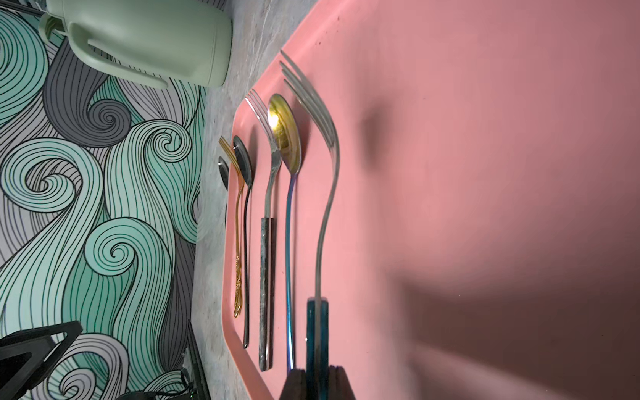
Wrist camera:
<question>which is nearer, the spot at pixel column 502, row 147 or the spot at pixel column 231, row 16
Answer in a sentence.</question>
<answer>Between the spot at pixel column 502, row 147 and the spot at pixel column 231, row 16, the one more in the foreground is the spot at pixel column 502, row 147.</answer>
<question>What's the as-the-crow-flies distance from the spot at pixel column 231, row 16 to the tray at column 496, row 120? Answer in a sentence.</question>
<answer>A string stretched from the spot at pixel column 231, row 16 to the tray at column 496, row 120 would measure 19.7 inches.</answer>
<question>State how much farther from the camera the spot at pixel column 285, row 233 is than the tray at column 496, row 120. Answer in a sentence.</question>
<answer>Compared with the tray at column 496, row 120, the spot at pixel column 285, row 233 is farther from the lens by 4.1 inches.</answer>
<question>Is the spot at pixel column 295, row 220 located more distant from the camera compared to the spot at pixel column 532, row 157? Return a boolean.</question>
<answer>True</answer>
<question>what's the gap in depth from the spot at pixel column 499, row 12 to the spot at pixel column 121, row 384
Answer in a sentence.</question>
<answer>From the camera, the spot at pixel column 121, row 384 is more distant than the spot at pixel column 499, row 12 by 22.7 inches.</answer>
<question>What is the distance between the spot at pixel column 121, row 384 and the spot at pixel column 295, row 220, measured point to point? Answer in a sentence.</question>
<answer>The estimated distance from the spot at pixel column 295, row 220 to the spot at pixel column 121, row 384 is 31.5 inches.</answer>
